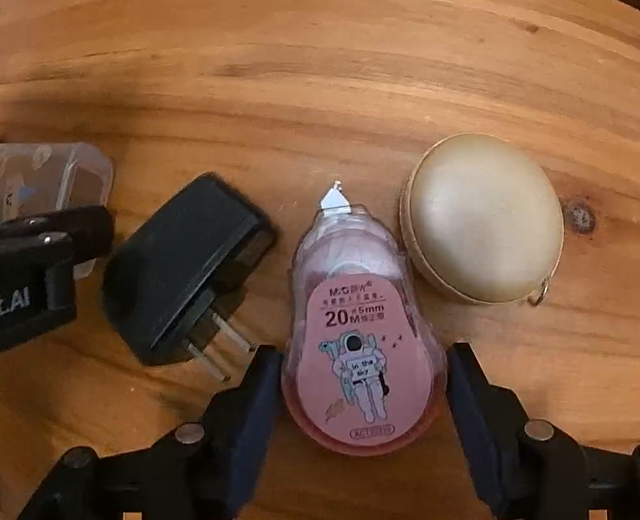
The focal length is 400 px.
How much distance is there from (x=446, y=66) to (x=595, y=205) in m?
0.075

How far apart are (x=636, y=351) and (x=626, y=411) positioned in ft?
0.076

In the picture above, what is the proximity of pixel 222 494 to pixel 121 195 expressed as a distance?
0.115 metres

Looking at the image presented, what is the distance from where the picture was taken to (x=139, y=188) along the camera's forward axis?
0.456 ft

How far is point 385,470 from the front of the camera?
118 mm

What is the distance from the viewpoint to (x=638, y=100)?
120 millimetres

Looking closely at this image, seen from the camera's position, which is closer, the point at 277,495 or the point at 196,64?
the point at 277,495

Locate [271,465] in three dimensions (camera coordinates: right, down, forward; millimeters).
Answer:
(-18, 69, 123)

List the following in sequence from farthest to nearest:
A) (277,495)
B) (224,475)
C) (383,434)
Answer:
(277,495), (383,434), (224,475)

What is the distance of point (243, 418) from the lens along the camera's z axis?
8.6 centimetres

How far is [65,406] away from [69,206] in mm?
81

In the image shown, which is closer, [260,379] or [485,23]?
[260,379]

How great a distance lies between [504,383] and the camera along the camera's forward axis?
11.7 centimetres

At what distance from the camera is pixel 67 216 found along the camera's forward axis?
0.106 m

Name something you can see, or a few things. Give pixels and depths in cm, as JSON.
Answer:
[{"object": "pink correction tape", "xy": [362, 345], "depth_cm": 10.1}]

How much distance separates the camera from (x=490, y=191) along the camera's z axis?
102 mm

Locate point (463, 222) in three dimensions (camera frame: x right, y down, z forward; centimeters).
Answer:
(3.7, -1.0, 9.9)

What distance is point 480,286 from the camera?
9.9 cm
